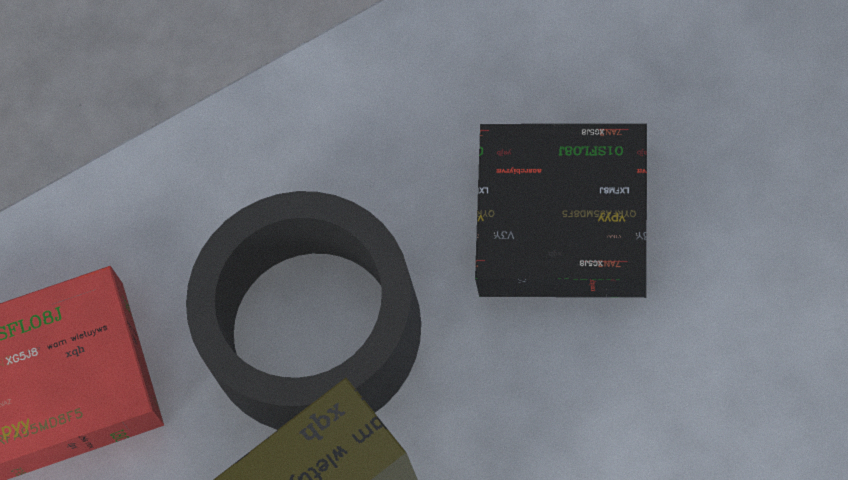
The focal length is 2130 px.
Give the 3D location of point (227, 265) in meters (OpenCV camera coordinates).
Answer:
(-0.090, 0.012, 0.973)

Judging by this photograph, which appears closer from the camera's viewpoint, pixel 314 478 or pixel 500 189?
pixel 314 478

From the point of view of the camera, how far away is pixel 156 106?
2.094 metres

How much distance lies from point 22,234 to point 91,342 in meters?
0.083

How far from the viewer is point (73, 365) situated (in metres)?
0.981

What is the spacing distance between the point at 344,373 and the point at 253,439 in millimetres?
70

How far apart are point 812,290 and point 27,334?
364mm

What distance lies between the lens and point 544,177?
0.990 metres

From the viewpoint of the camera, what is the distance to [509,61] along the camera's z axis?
1042 millimetres

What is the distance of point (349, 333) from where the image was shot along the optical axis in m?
1.001

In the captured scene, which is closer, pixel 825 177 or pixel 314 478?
pixel 314 478

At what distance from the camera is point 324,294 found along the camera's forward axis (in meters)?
1.009

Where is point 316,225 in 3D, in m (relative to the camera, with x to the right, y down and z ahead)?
(-0.049, -0.007, 0.980)

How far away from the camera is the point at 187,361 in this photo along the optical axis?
3.295 feet

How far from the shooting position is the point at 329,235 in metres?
0.989

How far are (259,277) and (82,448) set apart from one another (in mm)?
116

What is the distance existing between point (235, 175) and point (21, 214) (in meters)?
0.107

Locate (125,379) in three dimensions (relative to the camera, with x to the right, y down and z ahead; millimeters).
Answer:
(-137, 64, 976)

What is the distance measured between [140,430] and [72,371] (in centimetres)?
4.2

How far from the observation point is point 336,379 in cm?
94.4
